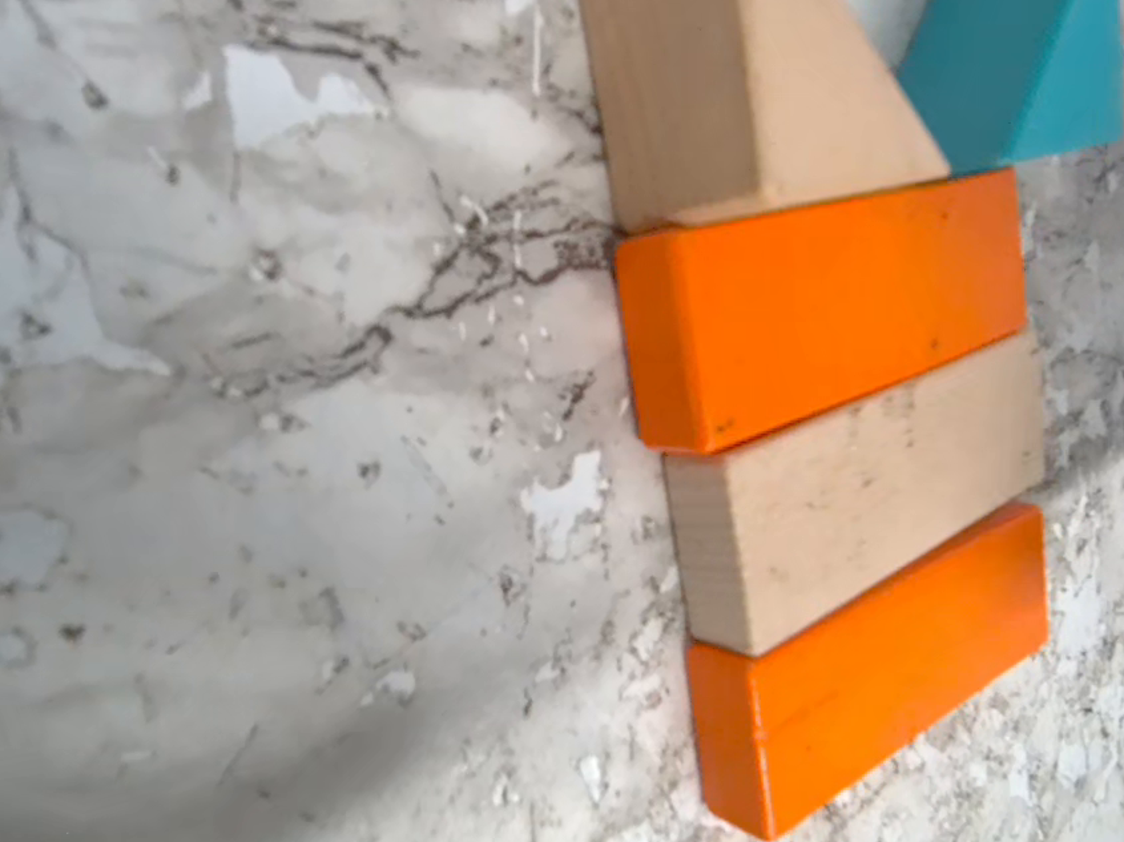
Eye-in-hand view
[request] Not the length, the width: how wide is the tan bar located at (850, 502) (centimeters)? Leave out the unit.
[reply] 3.0
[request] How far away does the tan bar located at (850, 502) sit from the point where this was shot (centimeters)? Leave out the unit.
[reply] 14.4
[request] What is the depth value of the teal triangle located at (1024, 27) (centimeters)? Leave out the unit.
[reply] 14.4
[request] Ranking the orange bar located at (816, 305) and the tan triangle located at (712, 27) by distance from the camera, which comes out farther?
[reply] orange bar
